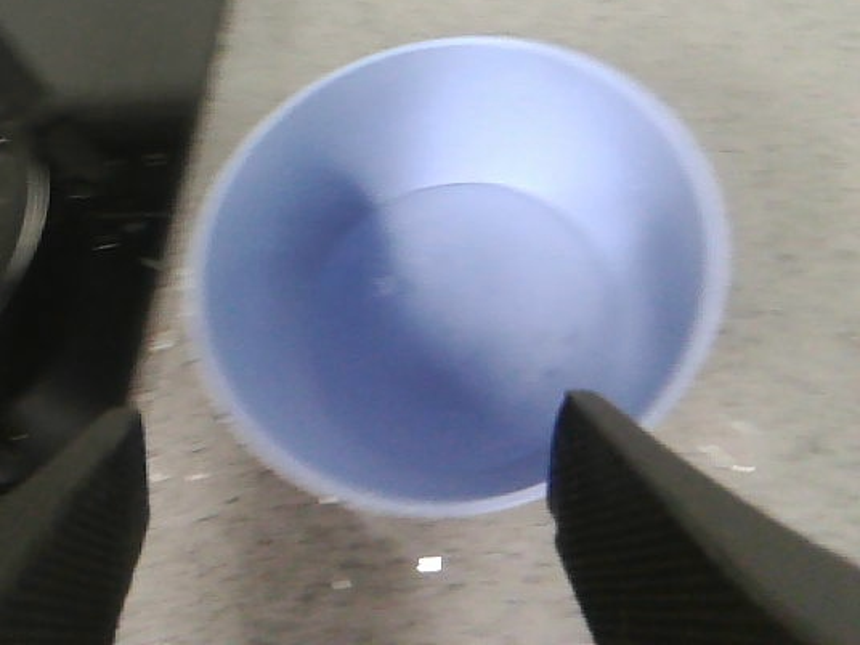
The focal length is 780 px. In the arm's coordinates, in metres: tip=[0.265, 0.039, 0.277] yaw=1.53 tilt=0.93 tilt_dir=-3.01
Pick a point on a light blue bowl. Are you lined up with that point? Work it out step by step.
Light blue bowl: pixel (472, 228)
Spot straight below the gripper: (471, 592)
Gap right in the image ~ 0.015 m
Gap up in the image ~ 0.119 m
Image right, in the arm's axes = (cos(yaw), sin(yaw)) = (cos(1.53), sin(1.53)) = (0.041, 0.999)
Image up, in the arm's axes = (-sin(yaw), cos(yaw)) = (-0.999, 0.041)
Move = gap right * image right + gap up * image up = 0.015 * (0.041, 0.999) + 0.119 * (-0.999, 0.041) = (-0.118, 0.020) m
Goal = tip + move = (0.265, 0.039) + (-0.118, 0.020) = (0.147, 0.059) m
Length of the move = sqrt((-0.118)**2 + 0.020**2) = 0.120 m
Lined up (within 0.02 m)? 0.120 >= 0.02, so no
